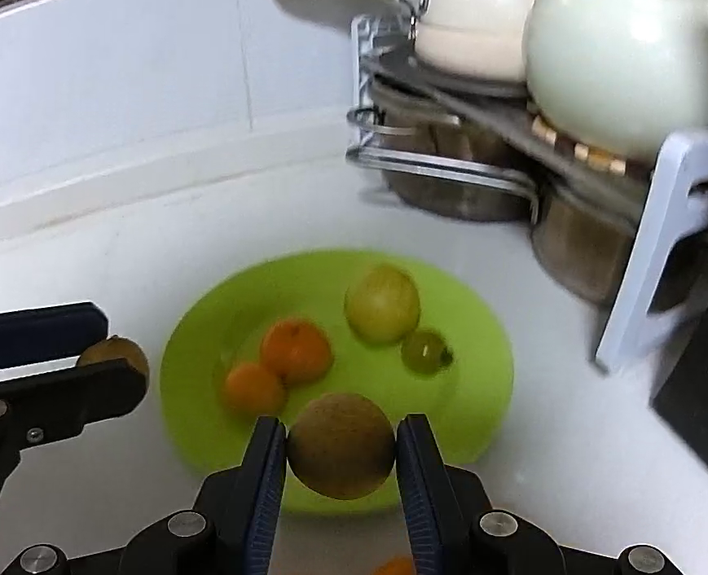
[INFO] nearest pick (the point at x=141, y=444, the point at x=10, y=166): The point at x=141, y=444.
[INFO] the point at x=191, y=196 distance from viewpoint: 525 mm.
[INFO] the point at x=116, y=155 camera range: 501 mm.
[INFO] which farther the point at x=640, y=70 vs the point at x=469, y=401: The point at x=469, y=401.
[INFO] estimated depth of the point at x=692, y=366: 250 mm.
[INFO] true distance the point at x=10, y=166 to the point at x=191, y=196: 219 mm.
